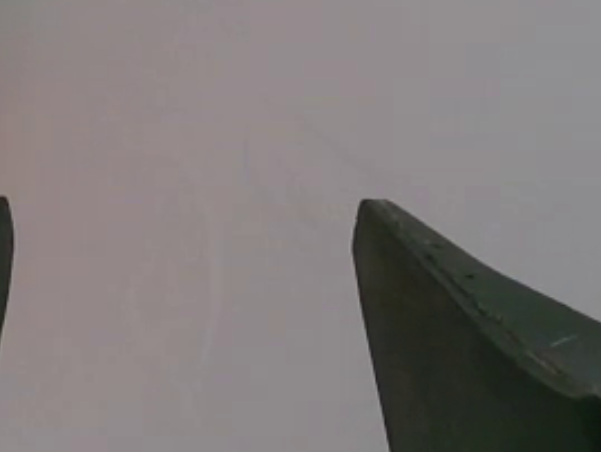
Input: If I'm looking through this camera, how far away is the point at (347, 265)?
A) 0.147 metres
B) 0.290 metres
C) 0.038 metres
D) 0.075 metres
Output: B
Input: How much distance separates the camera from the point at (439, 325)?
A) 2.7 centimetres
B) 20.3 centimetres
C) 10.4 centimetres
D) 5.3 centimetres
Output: C
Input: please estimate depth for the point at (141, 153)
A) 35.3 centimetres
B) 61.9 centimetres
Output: A
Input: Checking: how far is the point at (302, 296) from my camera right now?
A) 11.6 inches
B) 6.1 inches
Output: A
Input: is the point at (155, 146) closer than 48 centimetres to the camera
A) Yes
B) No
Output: A
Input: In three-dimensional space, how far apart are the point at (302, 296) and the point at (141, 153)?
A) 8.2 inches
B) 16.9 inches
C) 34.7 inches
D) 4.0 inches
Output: D
